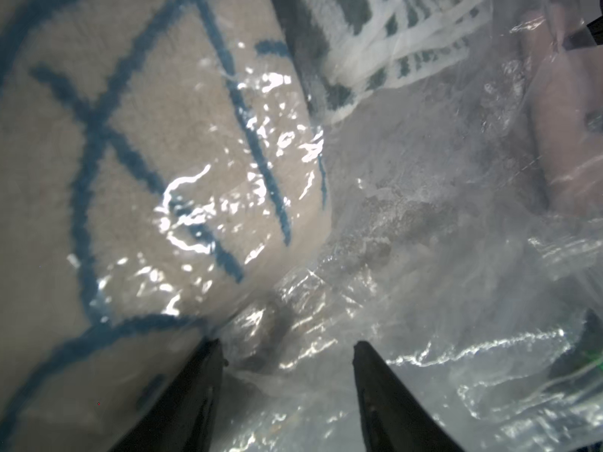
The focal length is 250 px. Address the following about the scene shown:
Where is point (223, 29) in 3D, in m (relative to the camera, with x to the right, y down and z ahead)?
(-0.019, -0.046, 0.060)

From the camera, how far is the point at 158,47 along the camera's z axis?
0.174 ft

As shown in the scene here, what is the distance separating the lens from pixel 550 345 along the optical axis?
0.855 feet

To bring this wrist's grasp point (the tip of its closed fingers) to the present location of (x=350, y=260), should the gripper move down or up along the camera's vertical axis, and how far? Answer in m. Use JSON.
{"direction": "up", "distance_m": 0.030}

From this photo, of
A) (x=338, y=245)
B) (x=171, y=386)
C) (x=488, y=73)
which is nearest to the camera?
(x=171, y=386)

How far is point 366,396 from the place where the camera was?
8.8cm

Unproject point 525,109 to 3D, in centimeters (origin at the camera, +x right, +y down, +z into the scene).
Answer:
(21.0, -10.3, 24.5)

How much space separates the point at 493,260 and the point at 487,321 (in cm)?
4.4

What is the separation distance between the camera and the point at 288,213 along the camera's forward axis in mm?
80

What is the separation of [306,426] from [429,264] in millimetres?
111

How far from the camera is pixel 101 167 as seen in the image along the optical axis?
51 mm

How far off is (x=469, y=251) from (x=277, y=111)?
0.181 metres

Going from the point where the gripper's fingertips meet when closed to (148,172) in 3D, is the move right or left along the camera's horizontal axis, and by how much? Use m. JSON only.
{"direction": "left", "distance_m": 0.030}

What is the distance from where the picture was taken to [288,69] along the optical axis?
7.3 centimetres

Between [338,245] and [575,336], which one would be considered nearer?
[338,245]

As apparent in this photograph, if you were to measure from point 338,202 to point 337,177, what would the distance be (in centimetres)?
1.2

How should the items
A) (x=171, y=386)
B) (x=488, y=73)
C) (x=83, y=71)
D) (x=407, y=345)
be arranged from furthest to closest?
(x=488, y=73) → (x=407, y=345) → (x=171, y=386) → (x=83, y=71)

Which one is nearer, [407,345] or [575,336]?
[407,345]

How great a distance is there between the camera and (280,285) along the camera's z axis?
0.366 feet

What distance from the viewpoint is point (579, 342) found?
298 millimetres

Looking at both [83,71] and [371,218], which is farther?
[371,218]

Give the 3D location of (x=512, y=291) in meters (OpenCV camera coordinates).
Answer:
(0.175, 0.050, 0.223)

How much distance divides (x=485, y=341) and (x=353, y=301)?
0.137 metres

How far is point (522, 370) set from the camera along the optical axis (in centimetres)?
22.9

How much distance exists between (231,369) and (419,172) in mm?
146

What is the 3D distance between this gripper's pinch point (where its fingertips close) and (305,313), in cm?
2.4

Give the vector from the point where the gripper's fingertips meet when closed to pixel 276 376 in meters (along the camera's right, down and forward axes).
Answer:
(-0.006, 0.014, 0.014)
